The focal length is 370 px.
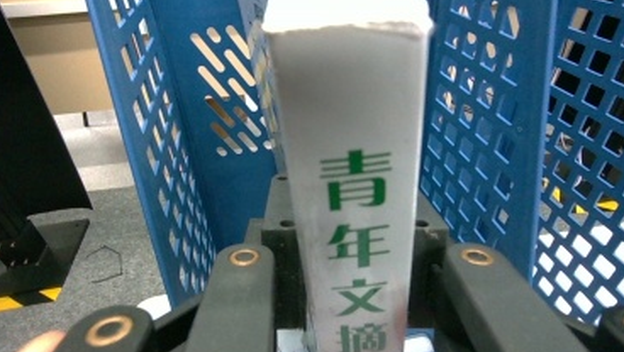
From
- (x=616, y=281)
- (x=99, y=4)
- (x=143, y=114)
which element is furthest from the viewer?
(x=616, y=281)

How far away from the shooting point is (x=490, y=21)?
0.181 meters

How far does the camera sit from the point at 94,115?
2016 mm

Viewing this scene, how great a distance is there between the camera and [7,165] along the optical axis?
40.70 inches

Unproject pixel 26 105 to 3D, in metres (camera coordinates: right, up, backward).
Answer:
(-0.751, 0.185, -0.943)

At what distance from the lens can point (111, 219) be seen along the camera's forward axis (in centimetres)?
134.8

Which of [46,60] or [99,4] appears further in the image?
[46,60]

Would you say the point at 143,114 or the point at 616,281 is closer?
the point at 143,114

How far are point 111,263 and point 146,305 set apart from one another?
1.005m

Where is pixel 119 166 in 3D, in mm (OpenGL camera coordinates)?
(-861, 42, -1623)

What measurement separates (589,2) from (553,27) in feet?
0.343

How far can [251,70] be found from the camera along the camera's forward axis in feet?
0.726

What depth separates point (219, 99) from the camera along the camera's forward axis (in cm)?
22.9

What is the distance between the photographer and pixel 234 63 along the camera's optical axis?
21.8 centimetres

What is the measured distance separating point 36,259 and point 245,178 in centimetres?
127.8

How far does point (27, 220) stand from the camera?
114.8cm

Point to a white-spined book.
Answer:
[348, 192]

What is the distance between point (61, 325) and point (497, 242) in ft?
3.939
